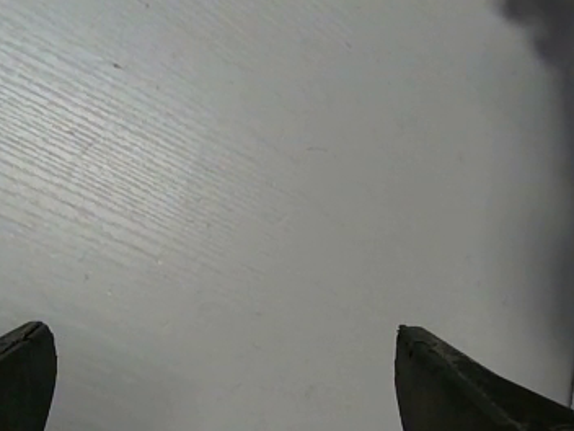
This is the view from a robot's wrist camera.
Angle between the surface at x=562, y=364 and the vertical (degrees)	90
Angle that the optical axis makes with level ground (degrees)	59
